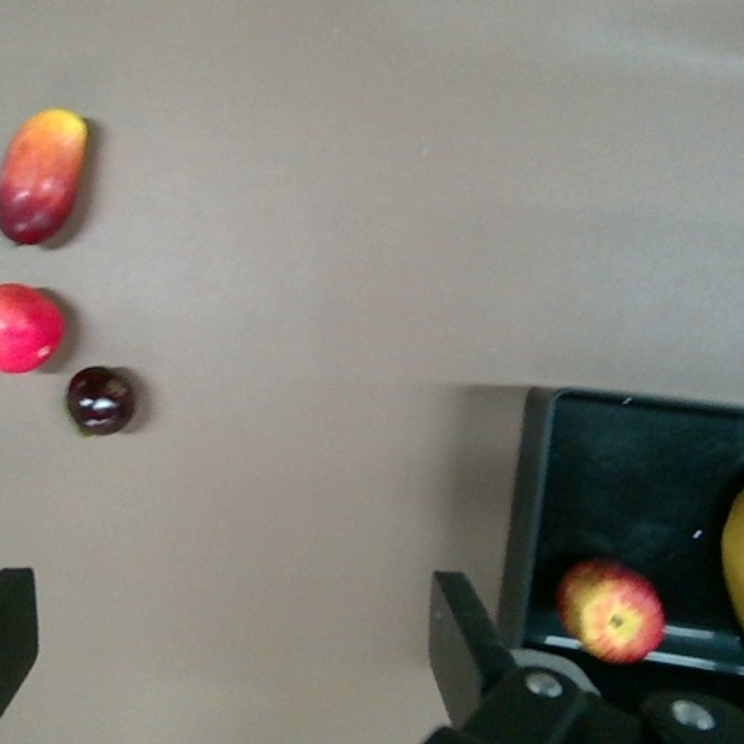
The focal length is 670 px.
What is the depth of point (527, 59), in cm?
54.9
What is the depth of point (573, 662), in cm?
55.7
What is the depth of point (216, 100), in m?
0.585
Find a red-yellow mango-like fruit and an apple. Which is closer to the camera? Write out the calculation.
Red-yellow mango-like fruit: at (40, 168), depth: about 55.6 cm
Apple: at (608, 603), depth: about 50.0 cm
Depths: 50.0 < 55.6
Answer: apple
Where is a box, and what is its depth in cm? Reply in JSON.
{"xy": [632, 479], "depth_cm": 55.5}
